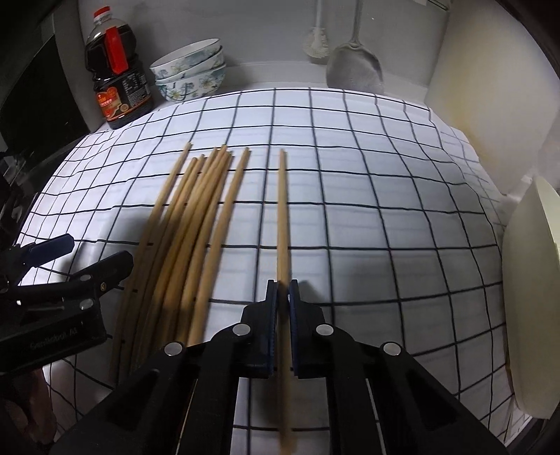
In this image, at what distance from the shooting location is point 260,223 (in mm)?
154

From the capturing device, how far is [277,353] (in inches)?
4.20

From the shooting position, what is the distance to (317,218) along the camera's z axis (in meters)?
0.156

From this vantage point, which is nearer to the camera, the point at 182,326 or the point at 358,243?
the point at 182,326

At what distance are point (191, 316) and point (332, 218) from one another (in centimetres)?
11.8

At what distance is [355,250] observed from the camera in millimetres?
143

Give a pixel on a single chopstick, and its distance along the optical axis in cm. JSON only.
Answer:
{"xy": [282, 217], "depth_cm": 15.6}

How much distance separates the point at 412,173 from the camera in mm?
183

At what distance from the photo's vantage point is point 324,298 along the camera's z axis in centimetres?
12.6

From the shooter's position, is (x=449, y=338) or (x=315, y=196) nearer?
(x=449, y=338)

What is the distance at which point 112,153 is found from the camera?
21.7 cm

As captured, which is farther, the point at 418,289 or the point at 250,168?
the point at 250,168

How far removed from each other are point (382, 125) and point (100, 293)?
32.0 centimetres

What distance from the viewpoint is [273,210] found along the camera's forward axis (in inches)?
6.31

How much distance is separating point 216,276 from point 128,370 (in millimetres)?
93

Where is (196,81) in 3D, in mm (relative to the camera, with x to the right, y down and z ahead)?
(-119, -222, 228)

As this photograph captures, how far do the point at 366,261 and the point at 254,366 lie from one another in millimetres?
104

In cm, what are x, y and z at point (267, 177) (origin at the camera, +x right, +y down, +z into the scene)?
(-1.1, -5.2, 17.8)
